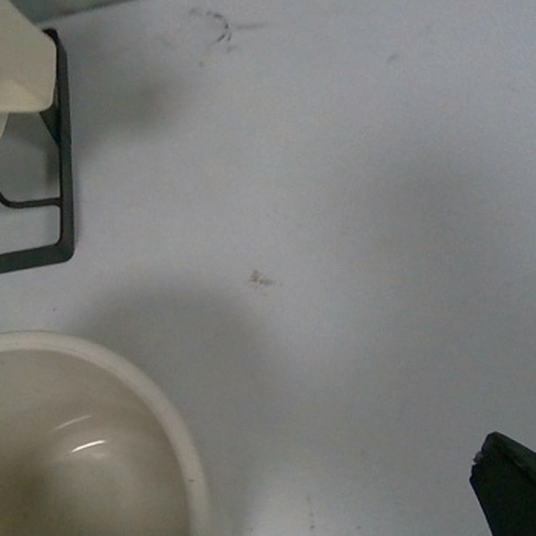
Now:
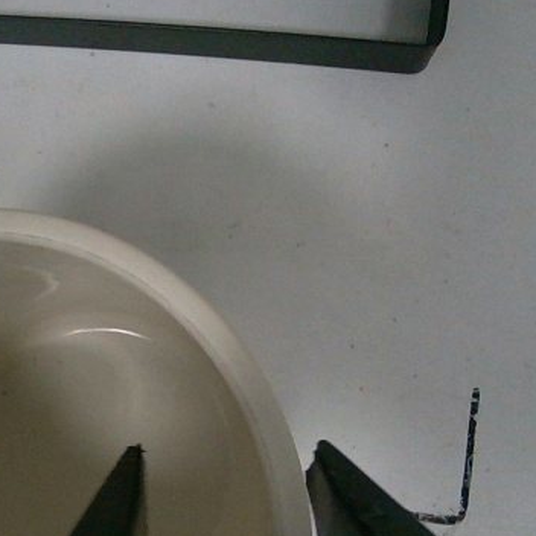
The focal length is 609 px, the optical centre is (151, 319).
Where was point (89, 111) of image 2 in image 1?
out of view
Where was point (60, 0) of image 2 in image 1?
out of view
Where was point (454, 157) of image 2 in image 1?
[104, 306]
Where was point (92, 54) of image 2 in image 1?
out of view
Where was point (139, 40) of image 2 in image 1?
out of view
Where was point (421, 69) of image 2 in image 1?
[75, 258]
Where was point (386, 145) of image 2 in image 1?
[60, 309]
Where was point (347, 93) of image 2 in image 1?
[33, 284]
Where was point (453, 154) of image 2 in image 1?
[103, 304]
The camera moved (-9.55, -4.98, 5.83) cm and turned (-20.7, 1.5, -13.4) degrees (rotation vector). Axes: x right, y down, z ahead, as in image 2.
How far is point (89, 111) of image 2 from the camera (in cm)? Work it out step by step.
Match in image 1: out of view, so can't triangulate
Depth ≈ 17.9 cm
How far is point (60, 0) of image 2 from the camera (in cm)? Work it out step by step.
Match in image 1: out of view, so can't triangulate
Depth ≈ 17.9 cm
